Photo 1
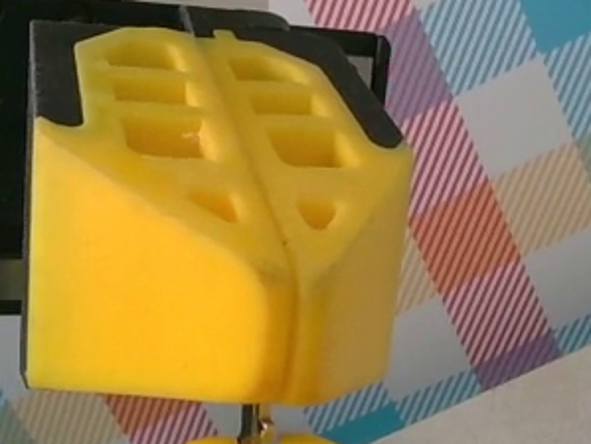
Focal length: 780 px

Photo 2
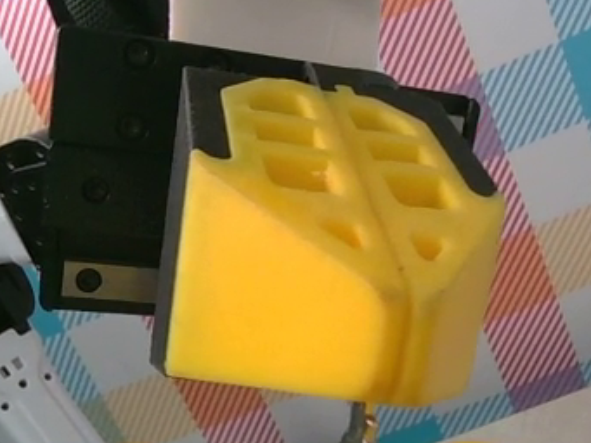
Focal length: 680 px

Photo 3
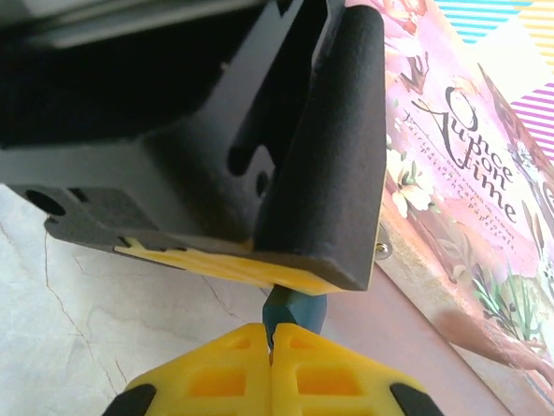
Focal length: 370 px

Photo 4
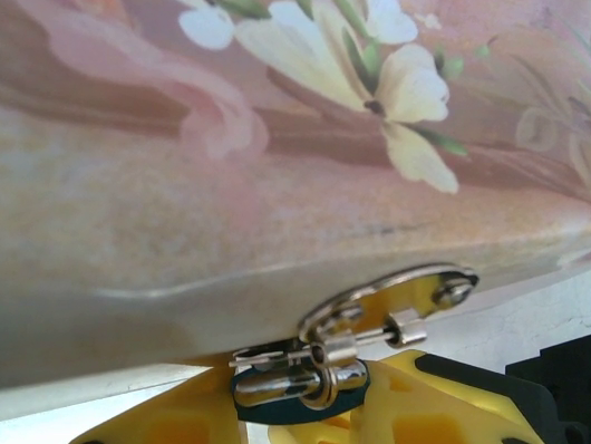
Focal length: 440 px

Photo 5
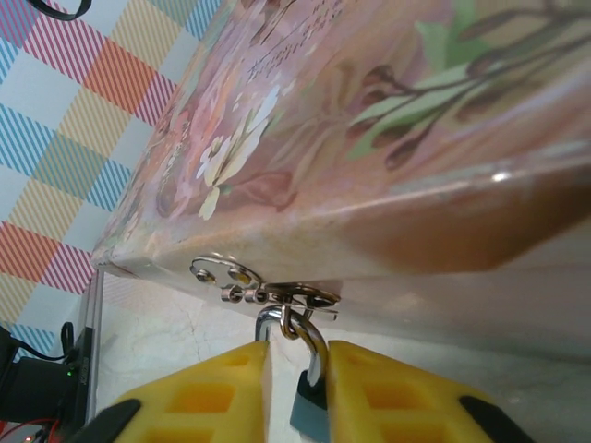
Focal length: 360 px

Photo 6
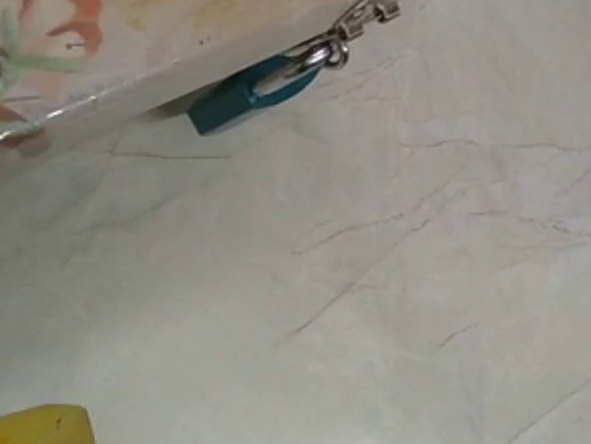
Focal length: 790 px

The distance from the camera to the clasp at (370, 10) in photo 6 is 14.5 centimeters.
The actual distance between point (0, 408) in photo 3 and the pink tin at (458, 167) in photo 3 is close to 18.2 centimeters.
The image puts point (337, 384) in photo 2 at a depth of 8.5 centimeters.
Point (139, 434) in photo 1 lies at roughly 79.1 centimeters from the camera.
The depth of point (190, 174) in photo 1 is 8.9 centimeters.
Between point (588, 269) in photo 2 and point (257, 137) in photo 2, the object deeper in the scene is point (588, 269) in photo 2.
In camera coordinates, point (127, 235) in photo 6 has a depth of 19.4 centimeters.
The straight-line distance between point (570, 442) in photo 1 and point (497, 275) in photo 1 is 19.3 centimeters.
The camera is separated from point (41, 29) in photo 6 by 10.3 centimeters.
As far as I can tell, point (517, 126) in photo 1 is 73.8 centimeters from the camera.
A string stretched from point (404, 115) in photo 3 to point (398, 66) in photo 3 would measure 2.6 centimeters.
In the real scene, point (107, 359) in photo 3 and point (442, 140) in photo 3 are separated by 15.5 centimeters, point to point.
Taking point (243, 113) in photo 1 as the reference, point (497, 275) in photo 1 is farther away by 67.2 centimeters.
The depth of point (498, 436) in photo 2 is 69.4 centimeters.
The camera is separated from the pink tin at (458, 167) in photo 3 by 15.4 centimeters.
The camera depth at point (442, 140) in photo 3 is 15.4 centimeters.
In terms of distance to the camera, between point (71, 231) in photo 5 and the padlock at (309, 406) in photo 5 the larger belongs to point (71, 231) in photo 5.
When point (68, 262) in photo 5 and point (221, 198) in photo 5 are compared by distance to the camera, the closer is point (221, 198) in photo 5.
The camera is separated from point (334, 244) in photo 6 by 22.3 centimeters.
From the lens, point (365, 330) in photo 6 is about 22.4 centimeters away.
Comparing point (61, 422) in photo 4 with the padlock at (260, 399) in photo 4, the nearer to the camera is the padlock at (260, 399) in photo 4.
